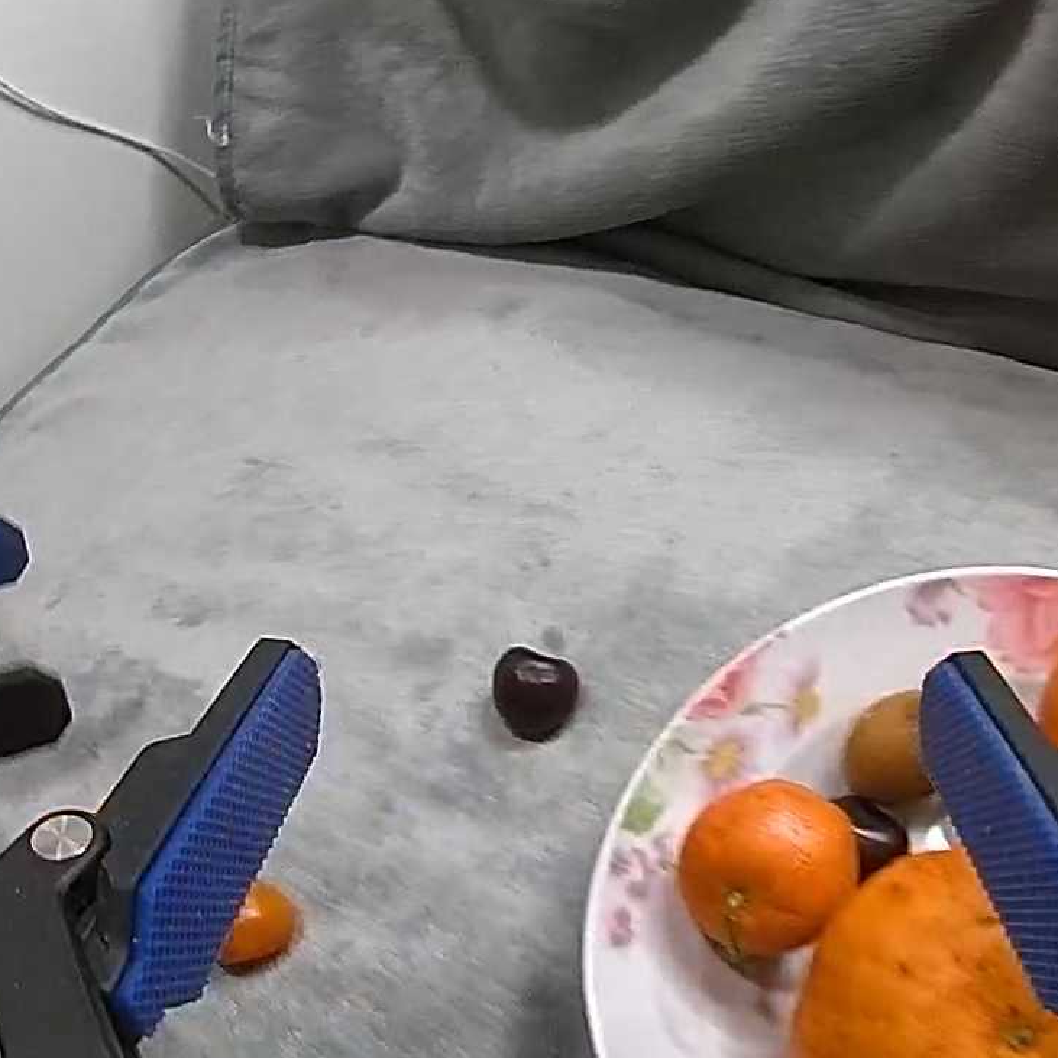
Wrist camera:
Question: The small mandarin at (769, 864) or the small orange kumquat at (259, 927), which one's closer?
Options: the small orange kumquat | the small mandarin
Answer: the small mandarin

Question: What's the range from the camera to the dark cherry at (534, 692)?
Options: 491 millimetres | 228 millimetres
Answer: 228 millimetres

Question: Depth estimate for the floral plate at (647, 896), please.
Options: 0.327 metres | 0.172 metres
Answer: 0.172 metres

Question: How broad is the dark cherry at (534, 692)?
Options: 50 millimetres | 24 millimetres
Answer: 24 millimetres

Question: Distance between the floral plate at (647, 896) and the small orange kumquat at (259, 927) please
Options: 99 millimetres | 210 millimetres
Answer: 99 millimetres

